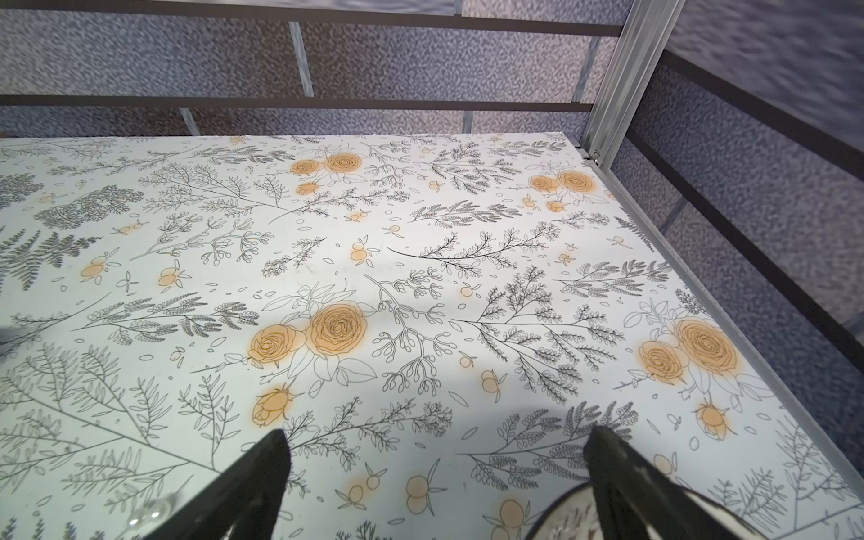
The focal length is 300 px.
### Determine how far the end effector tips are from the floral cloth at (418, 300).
133 millimetres

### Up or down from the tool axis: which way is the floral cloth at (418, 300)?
down

